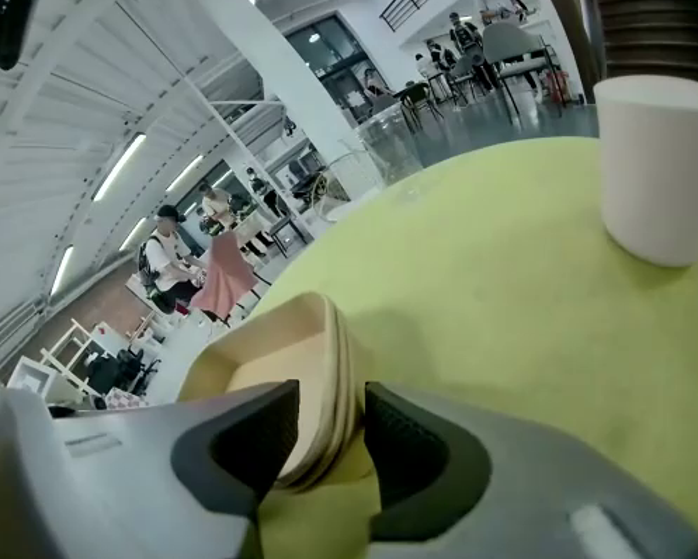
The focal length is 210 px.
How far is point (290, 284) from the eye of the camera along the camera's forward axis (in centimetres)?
32.6

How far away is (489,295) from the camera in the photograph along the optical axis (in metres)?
0.13

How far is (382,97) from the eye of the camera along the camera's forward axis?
2580 mm

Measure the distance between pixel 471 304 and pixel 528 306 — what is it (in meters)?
0.04

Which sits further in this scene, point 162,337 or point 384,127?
point 162,337

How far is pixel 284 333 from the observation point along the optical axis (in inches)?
6.19

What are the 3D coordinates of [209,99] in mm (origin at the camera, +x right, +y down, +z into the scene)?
(-1132, -1520, 1235)

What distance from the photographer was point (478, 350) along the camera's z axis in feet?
0.36

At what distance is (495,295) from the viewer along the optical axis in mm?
127

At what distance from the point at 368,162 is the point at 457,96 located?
4353mm

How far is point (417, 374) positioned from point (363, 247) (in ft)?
0.60

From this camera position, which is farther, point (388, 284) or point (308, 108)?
point (308, 108)

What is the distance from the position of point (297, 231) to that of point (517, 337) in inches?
116.25

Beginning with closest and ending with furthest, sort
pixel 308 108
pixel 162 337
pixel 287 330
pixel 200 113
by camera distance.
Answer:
pixel 287 330 → pixel 308 108 → pixel 200 113 → pixel 162 337

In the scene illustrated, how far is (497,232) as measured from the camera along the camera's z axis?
16.1 centimetres

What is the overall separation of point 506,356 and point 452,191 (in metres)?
0.22

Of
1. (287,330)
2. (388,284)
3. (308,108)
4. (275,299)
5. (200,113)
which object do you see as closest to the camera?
(287,330)

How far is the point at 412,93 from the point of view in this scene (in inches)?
98.48

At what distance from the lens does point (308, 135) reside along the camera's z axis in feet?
4.41

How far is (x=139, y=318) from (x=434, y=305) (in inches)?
279.88

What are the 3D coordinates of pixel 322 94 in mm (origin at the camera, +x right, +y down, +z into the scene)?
(-159, -1238, 1151)

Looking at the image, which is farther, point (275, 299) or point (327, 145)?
point (327, 145)

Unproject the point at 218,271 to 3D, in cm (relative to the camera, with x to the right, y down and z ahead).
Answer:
(-111.3, -6.7, 162.5)
